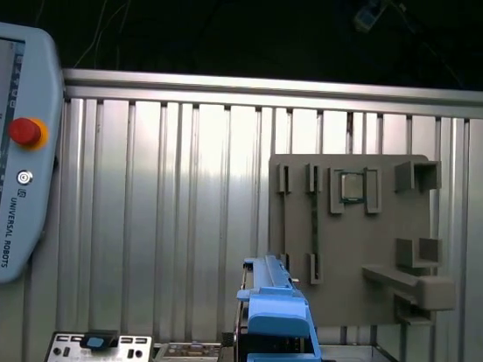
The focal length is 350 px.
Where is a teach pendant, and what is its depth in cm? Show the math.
Pixel: (3, 148)
Edge pixels: (15, 25), (15, 278)
Span in pixels = 278 - 25 = 253 px
Real span ~ 28.9 cm
Depth = focal length * real span / span in pixels = 350 * 28.9 / 253 = 40.0 cm
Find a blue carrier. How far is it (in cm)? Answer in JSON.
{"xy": [274, 323], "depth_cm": 10.2}
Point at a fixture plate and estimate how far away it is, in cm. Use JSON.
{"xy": [353, 227], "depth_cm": 43.7}
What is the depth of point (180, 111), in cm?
43.9
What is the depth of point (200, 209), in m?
0.435
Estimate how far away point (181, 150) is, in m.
0.434
